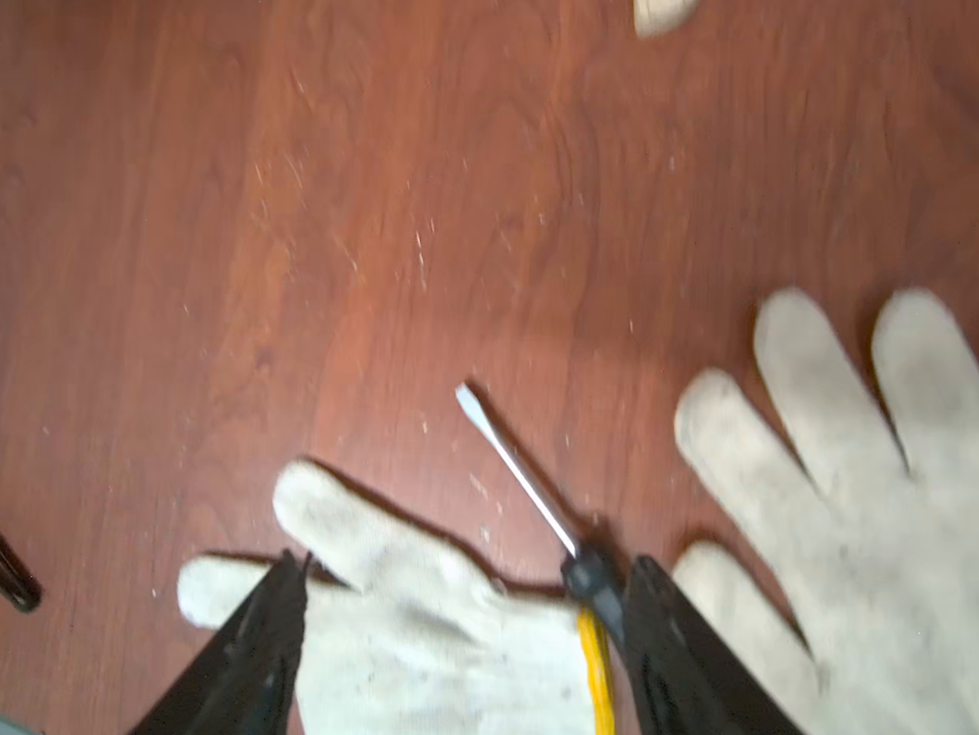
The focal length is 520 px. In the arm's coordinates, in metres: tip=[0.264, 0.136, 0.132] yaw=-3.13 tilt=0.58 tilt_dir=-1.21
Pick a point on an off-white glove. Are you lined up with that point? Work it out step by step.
Off-white glove: at (443, 670)
Going straight down, the gripper lands at: (534, 453)
Error right in the image ≈ -0.038 m
Error up in the image ≈ -0.085 m
Image right, in the arm's axes = (cos(yaw), sin(yaw)) = (cos(-3.13), sin(-3.13)) = (-1.000, -0.012)
Image up, in the arm's axes = (-sin(yaw), cos(yaw)) = (0.012, -1.000)
Move = error right × image right + error up × image up = -0.038 × (-1.000, -0.012) + (-0.085) × (0.012, -1.000) = (0.037, 0.085) m
New position = tip + move = (0.264, 0.136) + (0.037, 0.085) = (0.301, 0.221) m
Length of the move = √(0.037² + 0.085²) = 0.093 m
Lined up (within 0.02 m)? 0.093 ≥ 0.02, so no
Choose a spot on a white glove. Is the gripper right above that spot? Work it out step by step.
White glove: at (944, 552)
Going straight down, the gripper lands at: (534, 453)
Error right in the image ≈ 0.141 m
Error up in the image ≈ -0.023 m
Image right, in the arm's axes = (cos(yaw), sin(yaw)) = (cos(-3.13), sin(-3.13)) = (-1.000, -0.012)
Image up, in the arm's axes = (-sin(yaw), cos(yaw)) = (0.012, -1.000)
Move = error right × image right + error up × image up = 0.141 × (-1.000, -0.012) + (-0.023) × (0.012, -1.000) = (-0.141, 0.021) m
New position = tip + move = (0.264, 0.136) + (-0.141, 0.021) = (0.123, 0.157) m
Length of the move = √((-0.141)² + 0.021²) = 0.143 m
Lined up (within 0.02 m)? 0.143 ≥ 0.02, so no
